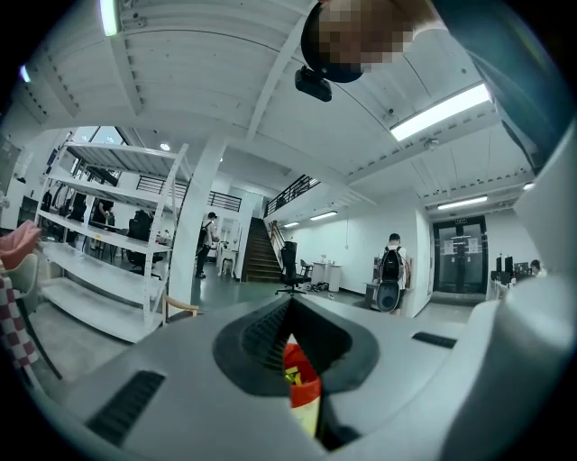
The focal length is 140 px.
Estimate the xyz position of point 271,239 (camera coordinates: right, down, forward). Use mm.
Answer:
(-570, 349, 4406)

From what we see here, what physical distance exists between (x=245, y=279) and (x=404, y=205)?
4.049 meters

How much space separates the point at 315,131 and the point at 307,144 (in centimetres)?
26.1

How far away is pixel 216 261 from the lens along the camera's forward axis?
12.982 ft

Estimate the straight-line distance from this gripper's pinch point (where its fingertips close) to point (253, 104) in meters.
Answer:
1.973

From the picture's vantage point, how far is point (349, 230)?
3597 mm

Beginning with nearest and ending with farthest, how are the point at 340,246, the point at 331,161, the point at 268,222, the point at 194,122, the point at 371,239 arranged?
the point at 194,122 → the point at 331,161 → the point at 371,239 → the point at 340,246 → the point at 268,222

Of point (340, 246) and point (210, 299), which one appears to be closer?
point (210, 299)

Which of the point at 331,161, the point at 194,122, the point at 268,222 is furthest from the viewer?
the point at 268,222

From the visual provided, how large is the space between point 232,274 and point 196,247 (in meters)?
2.268

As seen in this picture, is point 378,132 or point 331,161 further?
point 331,161

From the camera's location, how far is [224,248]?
3.522 meters

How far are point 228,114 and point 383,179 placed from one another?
9.414 ft

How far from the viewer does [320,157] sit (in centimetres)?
208.6

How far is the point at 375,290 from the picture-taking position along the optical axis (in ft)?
7.992

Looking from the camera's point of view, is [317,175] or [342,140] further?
[317,175]

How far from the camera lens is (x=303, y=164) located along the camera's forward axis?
2.063 m

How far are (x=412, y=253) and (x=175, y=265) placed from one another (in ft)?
12.327

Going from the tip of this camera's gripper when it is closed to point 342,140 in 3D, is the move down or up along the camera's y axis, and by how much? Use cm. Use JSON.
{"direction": "up", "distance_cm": 132.0}

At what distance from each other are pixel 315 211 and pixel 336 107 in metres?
3.287

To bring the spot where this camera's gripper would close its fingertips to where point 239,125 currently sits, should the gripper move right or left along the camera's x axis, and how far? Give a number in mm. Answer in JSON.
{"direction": "left", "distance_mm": 709}

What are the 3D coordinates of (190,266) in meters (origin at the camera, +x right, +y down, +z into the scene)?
(-1.100, 0.412, 1.299)

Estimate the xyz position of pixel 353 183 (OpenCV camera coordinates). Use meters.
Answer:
(1.200, -0.860, 2.320)

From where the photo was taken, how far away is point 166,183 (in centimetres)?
83.7

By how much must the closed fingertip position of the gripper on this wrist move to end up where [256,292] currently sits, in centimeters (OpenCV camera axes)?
(-66.1, 120.5, 242.2)

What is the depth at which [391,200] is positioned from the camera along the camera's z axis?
267.4 centimetres

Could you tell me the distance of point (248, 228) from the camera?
11.272ft
